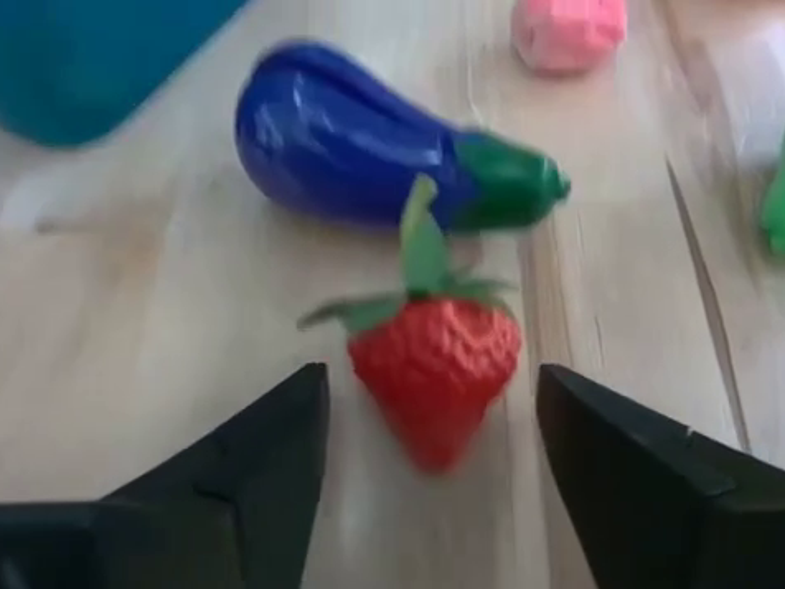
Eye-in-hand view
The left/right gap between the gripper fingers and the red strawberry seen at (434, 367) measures 0.4 centimetres to the left.
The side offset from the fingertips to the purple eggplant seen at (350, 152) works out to 2.0 centimetres to the left.
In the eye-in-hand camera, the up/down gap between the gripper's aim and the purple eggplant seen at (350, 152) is 4.4 centimetres up.
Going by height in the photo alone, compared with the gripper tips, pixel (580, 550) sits lower.
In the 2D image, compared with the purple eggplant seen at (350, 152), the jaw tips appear lower.
